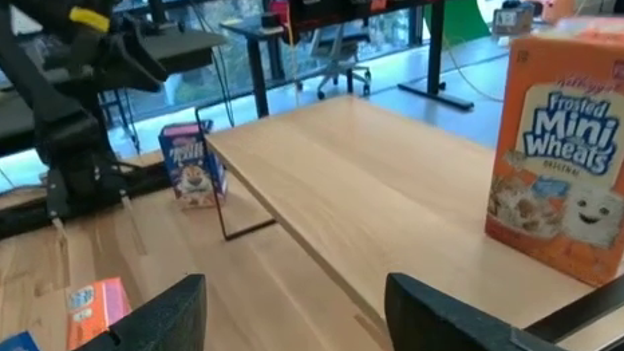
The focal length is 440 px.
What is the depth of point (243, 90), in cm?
335.8
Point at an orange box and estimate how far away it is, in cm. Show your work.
Pixel: (587, 170)
Opposite edges: (571, 273), (609, 19)
Size in the image = sqrt((609 - 571)^2 + (273 - 19)^2) = 257 px
Physical size: about 12.6 cm
Depth = focal length * physical size / size in the image = 440 * 12.6 / 257 = 21.6 cm
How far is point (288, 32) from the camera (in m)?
2.366
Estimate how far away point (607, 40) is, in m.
0.186
